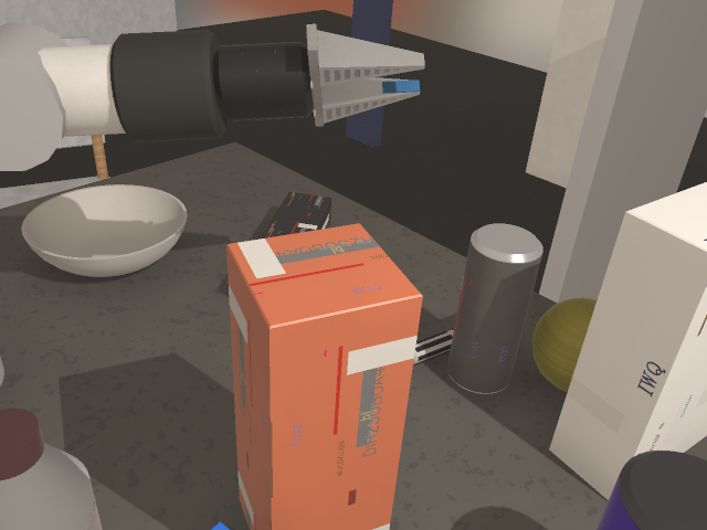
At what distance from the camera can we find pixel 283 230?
2.183ft

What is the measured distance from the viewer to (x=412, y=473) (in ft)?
1.506

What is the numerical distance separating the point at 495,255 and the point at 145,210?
0.411 m

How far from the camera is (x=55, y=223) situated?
67.0cm

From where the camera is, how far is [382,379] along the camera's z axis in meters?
0.318

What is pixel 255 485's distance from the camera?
365 millimetres

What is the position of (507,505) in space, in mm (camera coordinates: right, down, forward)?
(104, 163, 441)

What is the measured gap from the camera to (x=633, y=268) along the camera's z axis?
38.2cm

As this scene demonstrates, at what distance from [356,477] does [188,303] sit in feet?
1.027

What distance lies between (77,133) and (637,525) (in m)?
0.383

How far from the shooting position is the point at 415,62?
0.406 metres

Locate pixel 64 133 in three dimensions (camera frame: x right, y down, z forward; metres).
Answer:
(-0.178, -0.082, 0.406)

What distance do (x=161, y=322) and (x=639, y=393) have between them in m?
0.393

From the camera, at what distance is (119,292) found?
0.619 m

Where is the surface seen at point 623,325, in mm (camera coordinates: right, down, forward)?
(166, 37, 398)

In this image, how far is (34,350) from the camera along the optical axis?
0.543m

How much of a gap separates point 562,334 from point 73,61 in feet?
1.279
